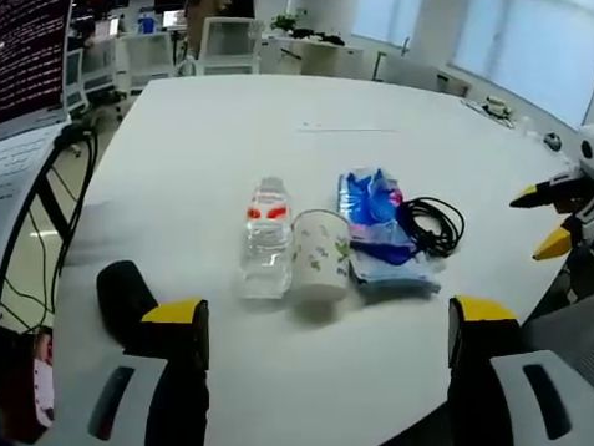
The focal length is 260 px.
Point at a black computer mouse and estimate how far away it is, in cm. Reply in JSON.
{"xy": [125, 292], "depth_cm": 18.7}
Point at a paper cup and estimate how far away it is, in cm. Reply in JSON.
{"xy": [321, 256], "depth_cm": 23.8}
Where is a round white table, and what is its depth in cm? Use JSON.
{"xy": [235, 127], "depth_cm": 55.9}
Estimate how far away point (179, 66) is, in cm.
182.0
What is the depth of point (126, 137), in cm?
44.6
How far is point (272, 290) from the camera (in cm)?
25.0
